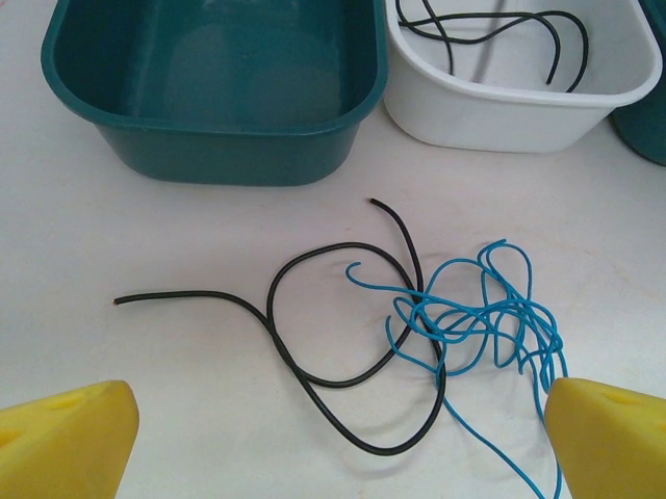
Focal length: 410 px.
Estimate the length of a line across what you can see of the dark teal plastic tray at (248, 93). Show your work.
Actual size ≈ 14.8 cm
Opposite edges: (54, 92), (382, 92)
Apparent size = 382 − 54 = 328 px
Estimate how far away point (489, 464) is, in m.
0.19
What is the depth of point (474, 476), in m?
0.19
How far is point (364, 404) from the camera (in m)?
0.20
